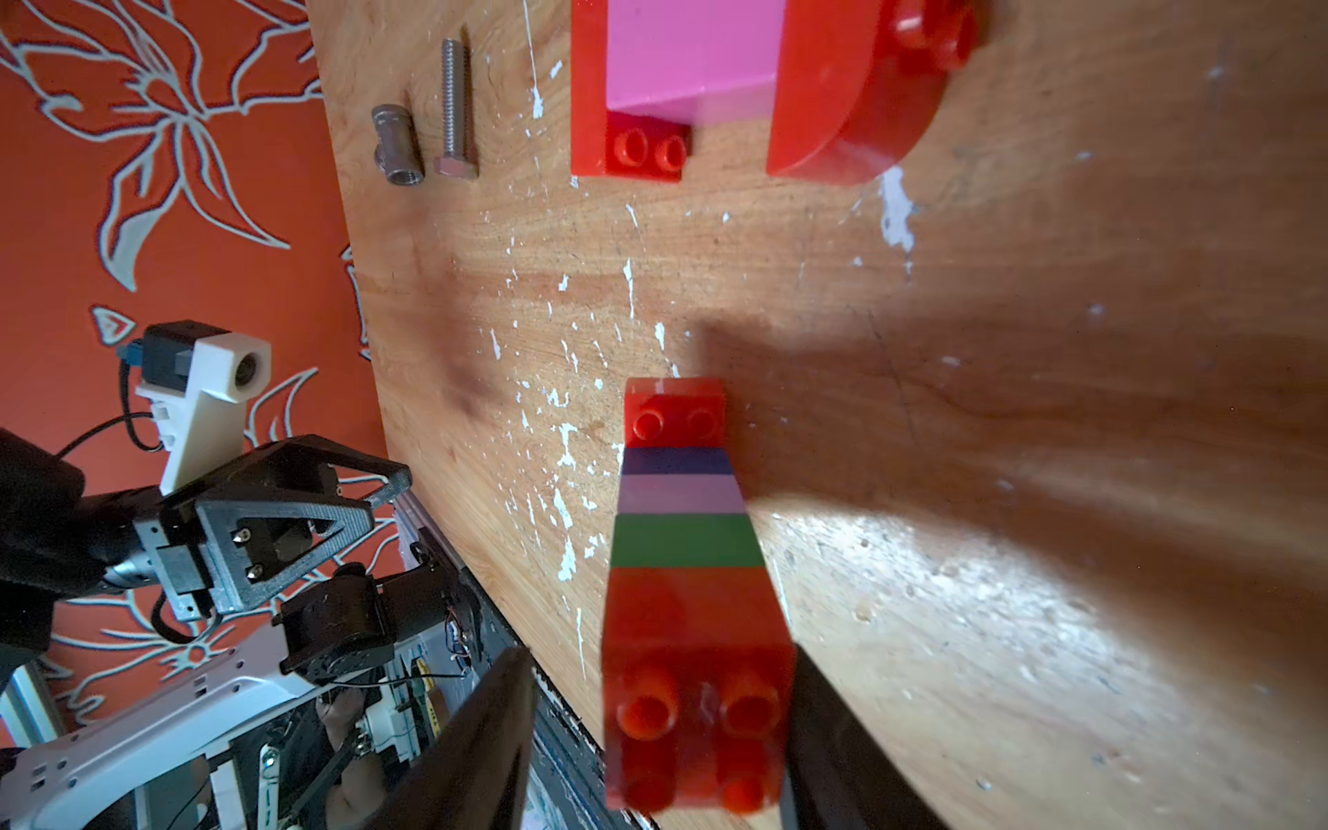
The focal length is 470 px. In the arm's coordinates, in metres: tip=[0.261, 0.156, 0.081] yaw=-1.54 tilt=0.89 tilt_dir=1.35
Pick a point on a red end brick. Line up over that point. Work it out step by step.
Red end brick: at (689, 689)
Where the gripper would land: (833, 548)
Gap right in the image ≈ 0.016 m (measured in the arm's xy plane; from this camera angle, the point appears left of the landing spot)
Gap up in the image ≈ 0.011 m (measured in the arm's xy plane; from this camera angle, the point appears below the landing spot)
Image right, in the arm's axes = (cos(yaw), sin(yaw)) = (cos(-1.54), sin(-1.54)) = (0.031, -1.000)
Image up, in the arm's axes = (-sin(yaw), cos(yaw)) = (1.000, 0.031)
Move = gap right × image right + gap up × image up = 0.016 × (0.031, -1.000) + 0.011 × (1.000, 0.031) = (0.011, -0.016) m
New position = tip + move = (0.261, 0.156) + (0.011, -0.016) = (0.272, 0.140) m
Distance to move = √(0.011² + (-0.016)²) = 0.019 m
Lined up before moving (within 0.02 m)? 0.019 < 0.02, so yes
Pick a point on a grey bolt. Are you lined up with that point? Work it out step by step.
Grey bolt: at (456, 107)
Where the gripper would land: (833, 548)
Gap right in the image ≈ -0.240 m
Gap up in the image ≈ 0.154 m
Image right, in the arm's axes = (cos(yaw), sin(yaw)) = (cos(-1.54), sin(-1.54)) = (0.031, -1.000)
Image up, in the arm's axes = (-sin(yaw), cos(yaw)) = (1.000, 0.031)
Move = gap right × image right + gap up × image up = -0.240 × (0.031, -1.000) + 0.154 × (1.000, 0.031) = (0.147, 0.245) m
New position = tip + move = (0.261, 0.156) + (0.147, 0.245) = (0.408, 0.401) m
Distance to move = √(0.147² + 0.245²) = 0.286 m
Lined up (within 0.02 m)? 0.286 ≥ 0.02, so no
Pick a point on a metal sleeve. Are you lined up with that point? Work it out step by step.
Metal sleeve: at (398, 144)
Where the gripper would land: (833, 548)
Gap right in the image ≈ -0.349 m
Gap up in the image ≈ 0.153 m
Image right, in the arm's axes = (cos(yaw), sin(yaw)) = (cos(-1.54), sin(-1.54)) = (0.031, -1.000)
Image up, in the arm's axes = (-sin(yaw), cos(yaw)) = (1.000, 0.031)
Move = gap right × image right + gap up × image up = -0.349 × (0.031, -1.000) + 0.153 × (1.000, 0.031) = (0.142, 0.354) m
New position = tip + move = (0.261, 0.156) + (0.142, 0.354) = (0.403, 0.510) m
Distance to move = √(0.142² + 0.354²) = 0.381 m
Lined up (within 0.02 m)? 0.381 ≥ 0.02, so no
